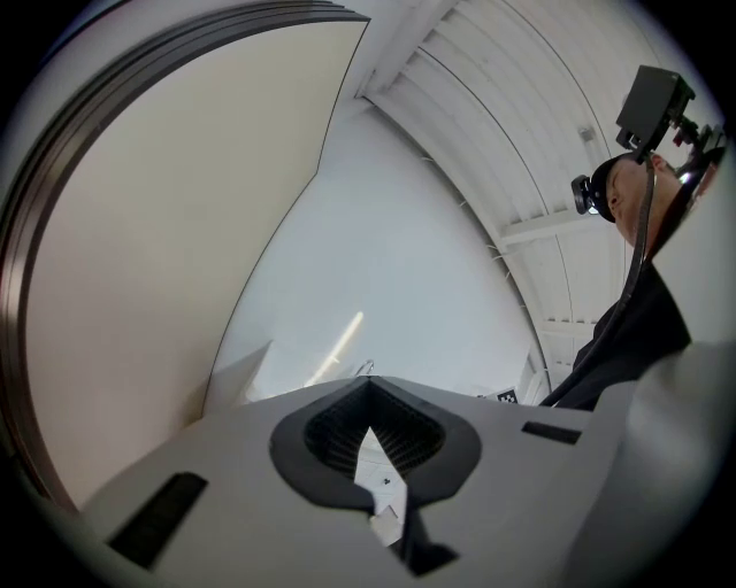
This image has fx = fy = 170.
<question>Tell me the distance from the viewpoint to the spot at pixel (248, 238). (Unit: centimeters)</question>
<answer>Approximately 62.7 cm.</answer>
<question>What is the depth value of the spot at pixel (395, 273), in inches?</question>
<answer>That's 49.2 in.</answer>
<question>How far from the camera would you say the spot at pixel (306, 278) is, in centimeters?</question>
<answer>Its depth is about 99.7 cm.</answer>
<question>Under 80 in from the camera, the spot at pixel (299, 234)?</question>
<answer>yes</answer>
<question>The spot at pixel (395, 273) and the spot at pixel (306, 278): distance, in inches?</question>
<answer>Roughly 24.4 in in a straight line.</answer>
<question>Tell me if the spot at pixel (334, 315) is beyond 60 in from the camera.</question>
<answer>no</answer>
